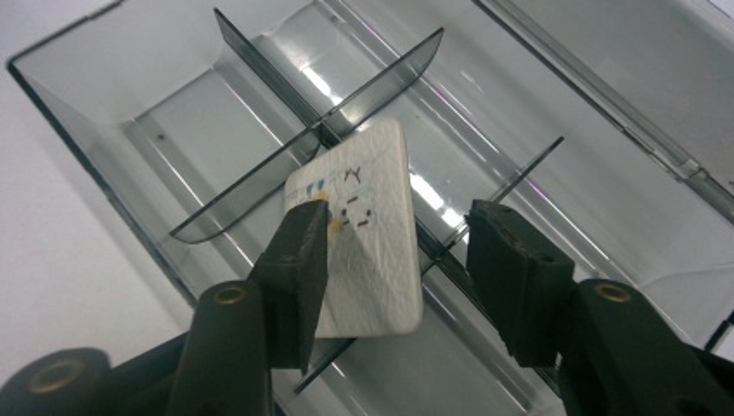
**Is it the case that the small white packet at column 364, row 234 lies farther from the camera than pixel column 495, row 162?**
No

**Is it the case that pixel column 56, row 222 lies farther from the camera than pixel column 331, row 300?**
Yes

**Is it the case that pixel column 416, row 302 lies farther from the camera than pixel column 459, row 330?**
No

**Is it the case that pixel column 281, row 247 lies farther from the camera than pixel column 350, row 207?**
No

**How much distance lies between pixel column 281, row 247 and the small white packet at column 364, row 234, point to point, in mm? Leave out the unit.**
34

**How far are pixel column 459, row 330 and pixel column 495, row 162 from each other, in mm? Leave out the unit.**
68

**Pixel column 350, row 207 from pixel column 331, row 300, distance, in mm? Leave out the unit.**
28

